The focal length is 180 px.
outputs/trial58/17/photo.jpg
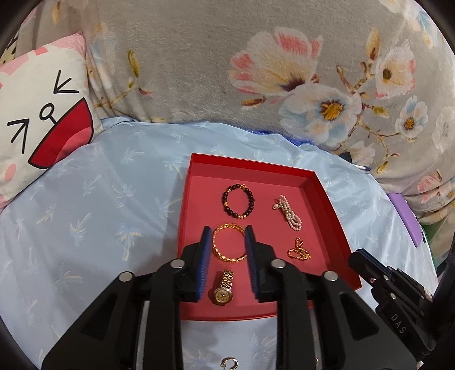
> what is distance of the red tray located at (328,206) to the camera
27.1 cm
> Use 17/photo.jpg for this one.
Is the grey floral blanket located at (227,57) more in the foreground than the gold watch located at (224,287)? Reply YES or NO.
NO
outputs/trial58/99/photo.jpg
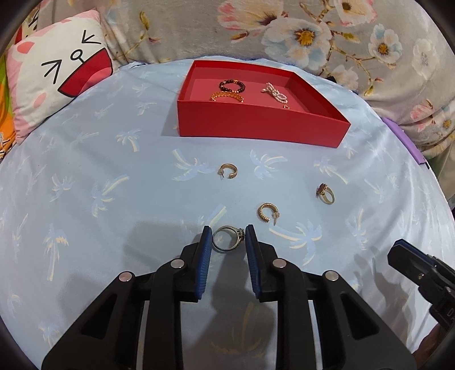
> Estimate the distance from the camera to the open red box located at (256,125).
20.2 cm
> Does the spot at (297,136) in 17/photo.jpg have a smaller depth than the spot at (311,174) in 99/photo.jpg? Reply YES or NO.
NO
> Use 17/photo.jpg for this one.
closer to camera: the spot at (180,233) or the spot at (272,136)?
the spot at (180,233)
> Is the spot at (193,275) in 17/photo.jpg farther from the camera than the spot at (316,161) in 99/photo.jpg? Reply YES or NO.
NO
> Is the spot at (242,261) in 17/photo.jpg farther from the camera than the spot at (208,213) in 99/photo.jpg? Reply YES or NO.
YES
